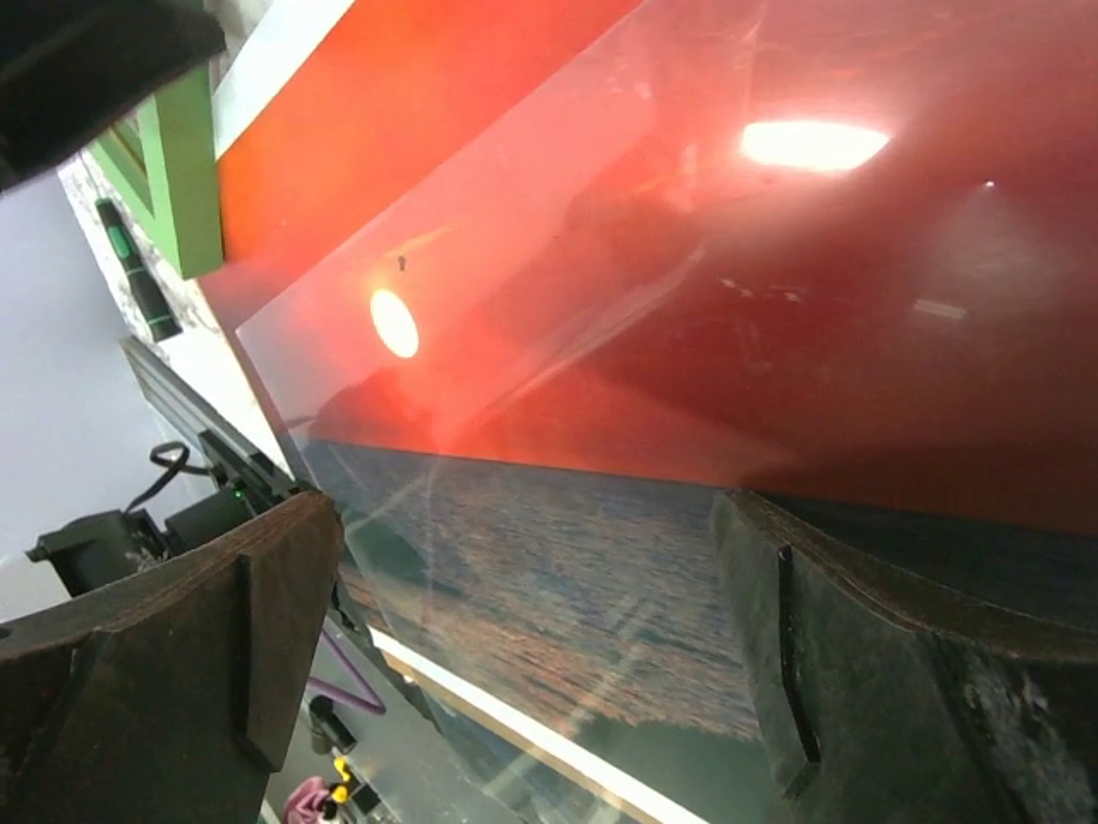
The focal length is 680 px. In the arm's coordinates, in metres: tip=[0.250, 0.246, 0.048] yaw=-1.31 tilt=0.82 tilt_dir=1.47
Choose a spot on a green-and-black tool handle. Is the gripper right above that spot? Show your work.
Green-and-black tool handle: at (150, 301)
Spot straight below the gripper: (625, 438)
Offset right in the image ≈ -0.406 m
Offset up in the image ≈ -0.090 m (as if seen from straight overhead; perspective puts the point's pixel above the landing spot)
Image right, in the arm's axes = (cos(yaw), sin(yaw)) = (cos(-1.31), sin(-1.31)) = (0.258, -0.966)
Image up, in the arm's axes = (-sin(yaw), cos(yaw)) = (0.966, 0.258)
Move = offset right * image right + offset up * image up = -0.406 * (0.258, -0.966) + (-0.090) * (0.966, 0.258) = (-0.192, 0.369) m
New position = tip + move = (0.250, 0.246) + (-0.192, 0.369) = (0.058, 0.615) m
Length of the move = sqrt((-0.192)^2 + 0.369^2) = 0.416 m
Lined up (within 0.02 m)? 0.416 >= 0.02, so no
